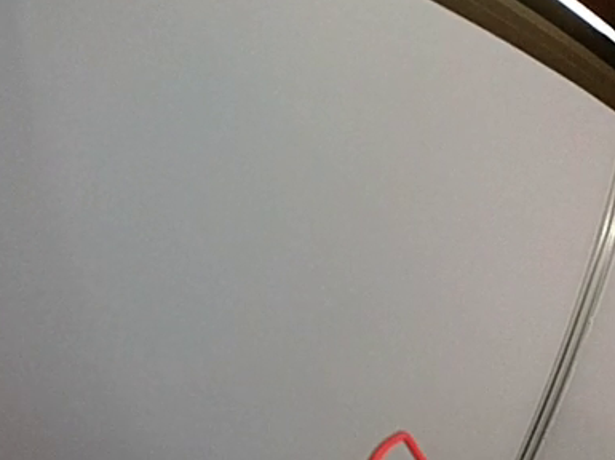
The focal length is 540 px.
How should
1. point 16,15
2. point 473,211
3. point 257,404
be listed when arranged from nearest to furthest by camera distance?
point 16,15, point 257,404, point 473,211

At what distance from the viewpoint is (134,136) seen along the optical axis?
2.119ft

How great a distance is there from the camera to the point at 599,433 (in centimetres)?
91.9

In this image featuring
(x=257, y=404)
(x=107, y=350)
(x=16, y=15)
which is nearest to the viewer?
(x=16, y=15)

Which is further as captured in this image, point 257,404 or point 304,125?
point 257,404

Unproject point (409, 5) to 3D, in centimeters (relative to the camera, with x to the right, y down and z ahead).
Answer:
(14.6, -33.0, 73.3)

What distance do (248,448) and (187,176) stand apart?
428 mm

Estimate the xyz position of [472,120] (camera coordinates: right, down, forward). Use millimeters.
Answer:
(262, -176, 821)

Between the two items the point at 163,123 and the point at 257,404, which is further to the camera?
the point at 257,404

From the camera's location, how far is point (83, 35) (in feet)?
1.941

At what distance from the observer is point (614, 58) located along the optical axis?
3.208 m

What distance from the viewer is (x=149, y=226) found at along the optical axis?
677mm

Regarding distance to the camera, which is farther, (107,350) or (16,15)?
(107,350)

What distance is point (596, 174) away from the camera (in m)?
0.965

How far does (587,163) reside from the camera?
3.106 ft

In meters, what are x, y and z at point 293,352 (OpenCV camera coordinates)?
(-0.023, 0.183, 0.794)

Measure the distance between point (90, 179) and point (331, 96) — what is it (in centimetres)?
34.0

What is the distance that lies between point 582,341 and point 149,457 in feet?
2.857

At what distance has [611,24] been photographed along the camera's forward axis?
273.7 centimetres

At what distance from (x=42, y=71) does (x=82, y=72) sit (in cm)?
5.1

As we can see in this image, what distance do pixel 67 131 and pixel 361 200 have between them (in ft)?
1.374

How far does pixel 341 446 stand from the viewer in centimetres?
86.3

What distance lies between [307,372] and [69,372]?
355 millimetres
